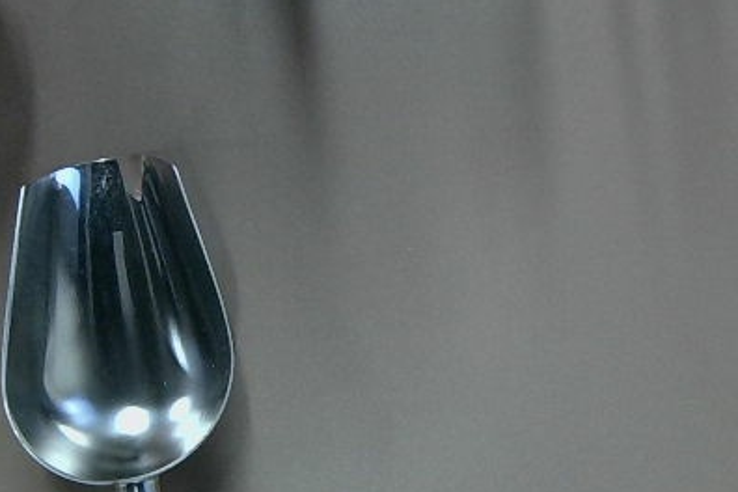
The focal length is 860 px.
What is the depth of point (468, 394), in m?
0.412
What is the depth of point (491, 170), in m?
0.417
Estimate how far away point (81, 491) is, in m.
0.401
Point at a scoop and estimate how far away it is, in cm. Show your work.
Pixel: (116, 332)
Edges: (11, 424), (205, 437)
Apparent size = sqrt((205 - 11)^2 + (437 - 424)^2) = 194 px
Real size: about 8.1 cm
Distance = focal length * real size / apparent size = 860 * 8.1 / 194 = 35.9 cm
